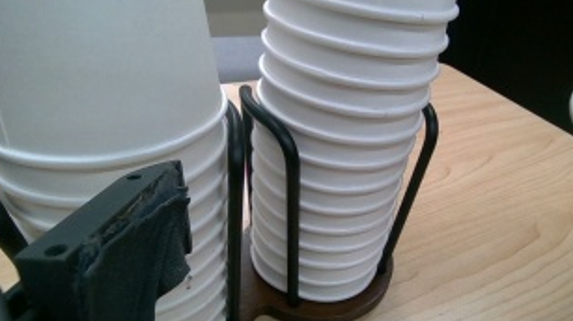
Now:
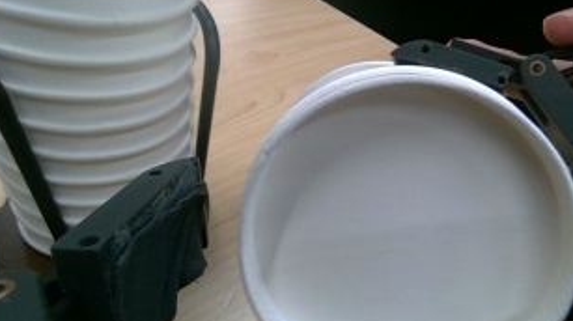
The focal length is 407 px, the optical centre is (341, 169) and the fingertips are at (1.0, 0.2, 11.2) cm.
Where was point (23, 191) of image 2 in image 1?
[280, 236]
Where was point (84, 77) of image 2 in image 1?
[351, 151]
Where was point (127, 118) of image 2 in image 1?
[367, 184]
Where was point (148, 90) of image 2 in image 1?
[388, 163]
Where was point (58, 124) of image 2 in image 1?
[323, 185]
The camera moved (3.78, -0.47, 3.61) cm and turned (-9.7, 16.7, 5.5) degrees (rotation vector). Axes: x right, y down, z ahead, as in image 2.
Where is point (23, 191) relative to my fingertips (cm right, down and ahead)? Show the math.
In image 1: (280, 236)
Lens distortion: small
Without the rotation = (280, 236) rotated by (9.7, -16.7, -5.5) degrees = (155, 181)
Shift in x = 155 − 23 = 132 px
Pixels from centre = 155 − 341 = -186 px
Depth = (focal length × move right − pixels from centre × move ahead) ÷ shift = (407 × 3.78 − (-186) × 3.61) ÷ 132 = (1538.46 − (-671.46)) ÷ 132 = 2209.92 ÷ 132 = 16.7 cm
Right of the camera ≈ -13.2 cm
Down from the camera ≈ 0.9 cm
Offset = (right, down, depth) − fingertips = (-13.2, 0.9, 16.7) − (1.0, 0.2, 11.2) = (-14.2, 0.7, 5.5) cm
Between the fingers? no
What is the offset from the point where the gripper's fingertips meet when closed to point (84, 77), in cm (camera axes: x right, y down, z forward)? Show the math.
In image 1: (351, 151)
Lens distortion: small
Without the rotation = (351, 151) rotated by (9.7, -16.7, -5.5) degrees = (223, 83)
Shift in x = 223 − 84 = 139 px
Pixels from centre = 223 − 341 = -118 px
Depth = (focal length × move right − pixels from centre × move ahead) ÷ shift = (407 × 3.78 − (-118) × 3.61) ÷ 139 = (1538.46 − (-425.98)) ÷ 139 = 1964.44 ÷ 139 = 14.1 cm
Right of the camera = (x − centre x) × depth ÷ focal length = (84 − 341) × 14.1 ÷ 407 = -8.9 cm
Down from the camera = (y − centre y) × depth ÷ focal length = (77 − 169) × 14.1 ÷ 407 = -3.2 cm
Offset = (right, down, depth) − fingertips = (-8.9, -3.2, 14.1) − (1.0, 0.2, 11.2) = (-9.9, -3.4, 2.9) cm
Between the fingers? no
